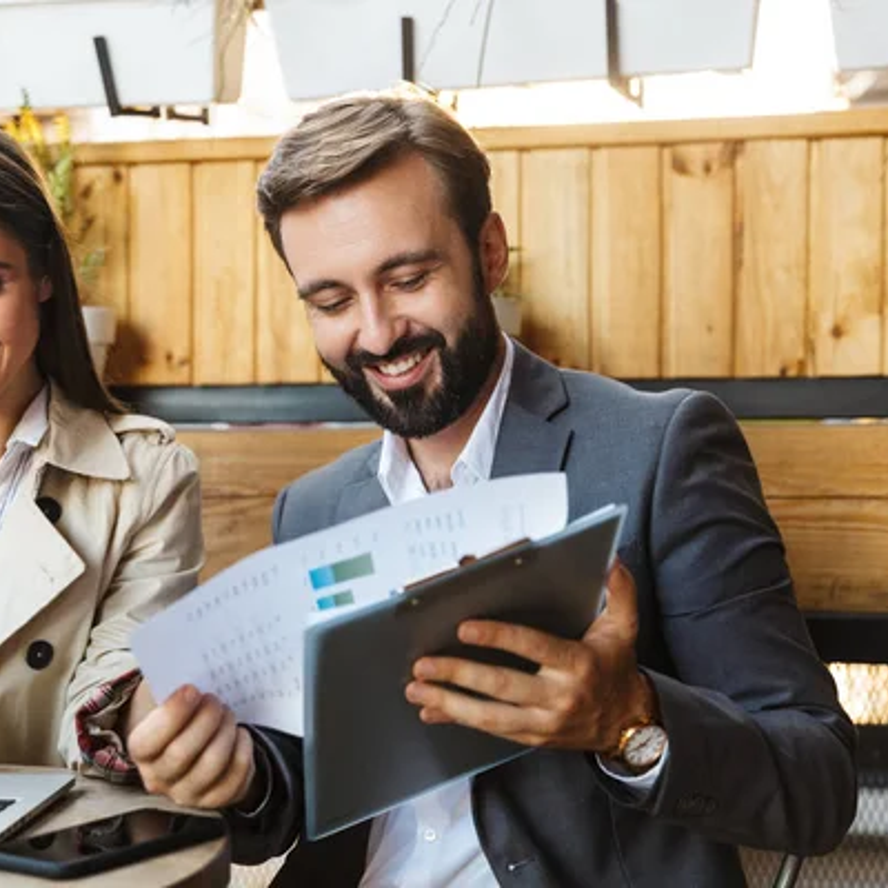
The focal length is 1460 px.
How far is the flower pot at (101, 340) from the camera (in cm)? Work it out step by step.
Edge pixels: (88, 305), (103, 376)
Actual size ≈ 12.7 cm
Size in the image = √((103 − 88)² + (376 − 305)²) = 73 px
Depth = focal length × actual size / size in the image = 1460 × 12.7 / 73 = 254.0 cm
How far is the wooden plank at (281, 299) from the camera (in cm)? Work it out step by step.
Edge pixels: (258, 233), (310, 382)
Actual size ≈ 28.1 cm
Size in the image = √((310 − 258)² + (382 − 233)²) = 158 px
Depth = focal length × actual size / size in the image = 1460 × 28.1 / 158 = 259.7 cm
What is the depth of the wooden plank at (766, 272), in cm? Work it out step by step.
Edge pixels: (771, 139), (771, 375)
Actual size ≈ 38.8 cm
Size in the image = 375 − 139 = 236 px
Depth = focal length × actual size / size in the image = 1460 × 38.8 / 236 = 240.0 cm
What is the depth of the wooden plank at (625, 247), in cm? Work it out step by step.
Edge pixels: (626, 146), (626, 377)
Actual size ≈ 39.0 cm
Size in the image = 377 − 146 = 231 px
Depth = focal length × actual size / size in the image = 1460 × 39.0 / 231 = 246.5 cm
